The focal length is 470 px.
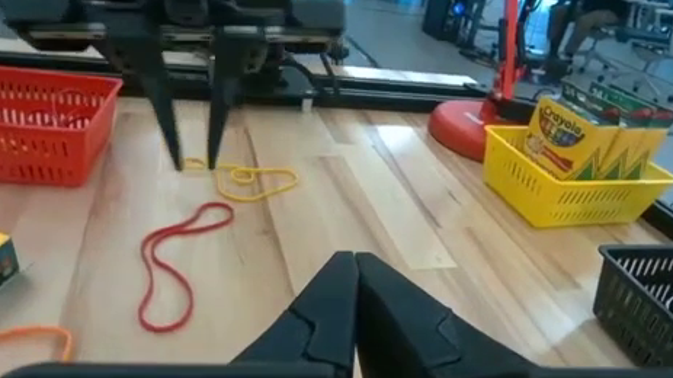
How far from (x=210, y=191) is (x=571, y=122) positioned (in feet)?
1.07

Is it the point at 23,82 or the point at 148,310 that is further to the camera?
the point at 23,82

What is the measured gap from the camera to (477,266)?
0.38 meters

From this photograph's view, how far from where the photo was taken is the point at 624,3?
368.6cm

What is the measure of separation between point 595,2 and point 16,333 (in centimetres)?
435.2

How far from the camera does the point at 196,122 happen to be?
0.51 m

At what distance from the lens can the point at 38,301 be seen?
266mm

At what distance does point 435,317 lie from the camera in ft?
0.24

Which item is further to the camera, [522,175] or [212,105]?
[522,175]

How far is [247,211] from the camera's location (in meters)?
0.38

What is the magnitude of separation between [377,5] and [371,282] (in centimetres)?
550.1

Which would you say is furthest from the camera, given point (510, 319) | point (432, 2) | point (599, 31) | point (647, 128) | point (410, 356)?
point (432, 2)

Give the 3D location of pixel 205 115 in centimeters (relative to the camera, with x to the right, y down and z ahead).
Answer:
(-14.8, -8.3, 52.7)

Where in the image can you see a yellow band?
(255, 183)

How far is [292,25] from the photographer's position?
269 millimetres

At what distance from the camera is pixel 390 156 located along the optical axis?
0.52m

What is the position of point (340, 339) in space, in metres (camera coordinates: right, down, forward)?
(0.001, 0.021, 0.066)

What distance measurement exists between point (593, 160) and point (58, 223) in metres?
0.44
